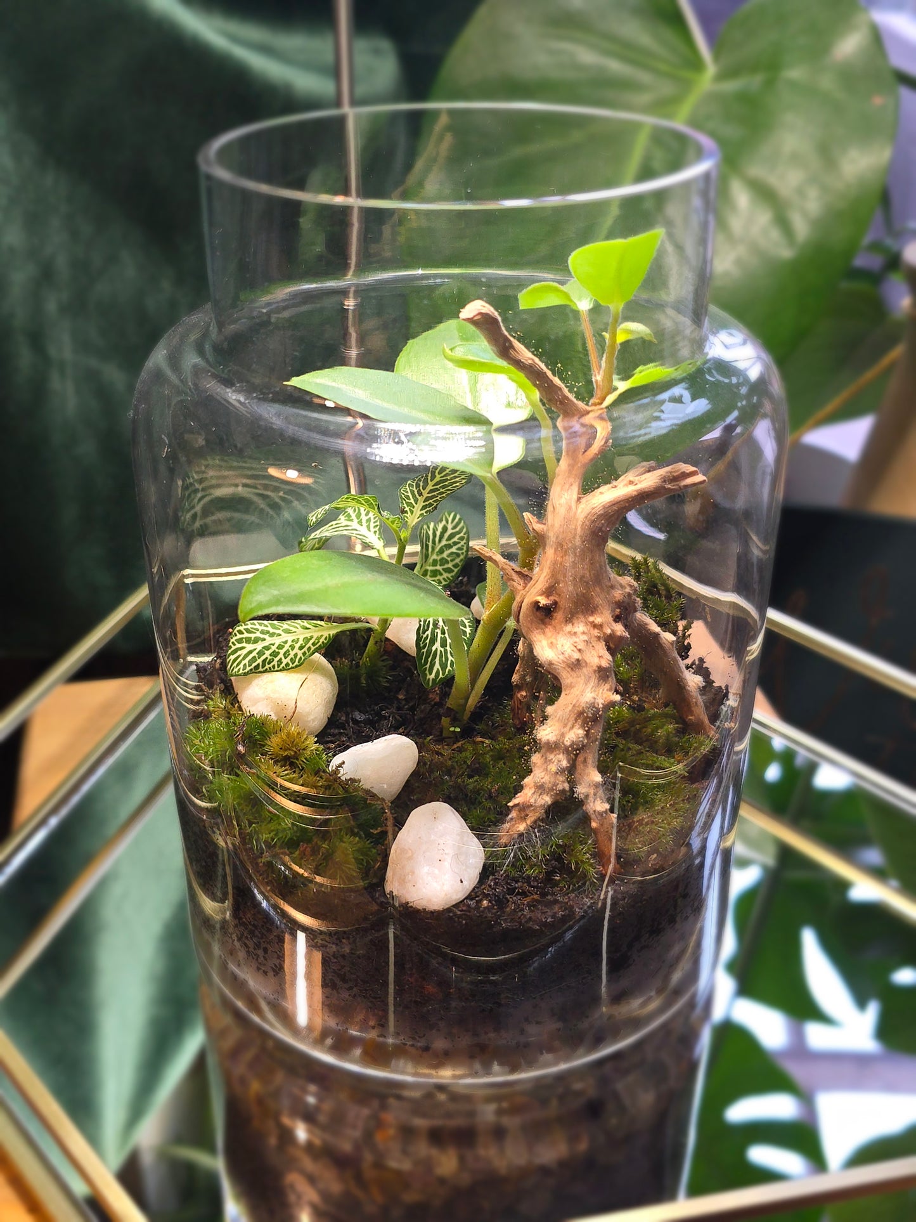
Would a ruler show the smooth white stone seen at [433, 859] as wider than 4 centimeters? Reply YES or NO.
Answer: NO
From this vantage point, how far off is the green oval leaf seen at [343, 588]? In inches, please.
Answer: Somewhere near 17.3 inches.
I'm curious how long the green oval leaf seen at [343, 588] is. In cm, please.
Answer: About 5.8 centimeters, I think.
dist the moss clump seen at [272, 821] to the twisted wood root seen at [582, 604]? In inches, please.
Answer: That's roughly 4.4 inches.
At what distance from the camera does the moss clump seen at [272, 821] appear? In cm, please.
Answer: I'd say 49.4 centimeters.
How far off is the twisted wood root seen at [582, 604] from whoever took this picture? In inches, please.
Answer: It's 18.6 inches away.
